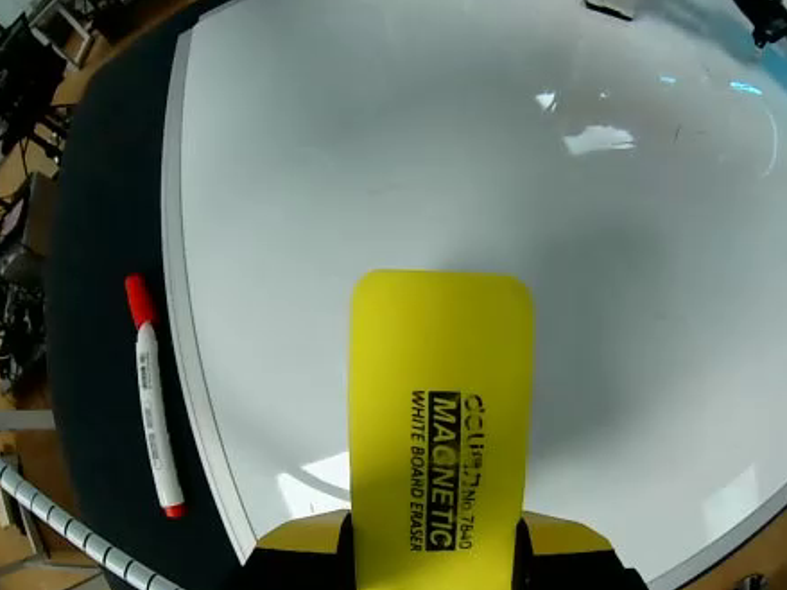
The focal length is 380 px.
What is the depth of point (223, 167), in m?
0.19
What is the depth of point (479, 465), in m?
0.09
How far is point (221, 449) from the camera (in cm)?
17.4
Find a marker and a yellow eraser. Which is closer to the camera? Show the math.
Marker: pixel (140, 300), depth ≈ 18.1 cm
Yellow eraser: pixel (438, 339), depth ≈ 9.0 cm
Compare the depths: 9.0 < 18.1
Closer: yellow eraser
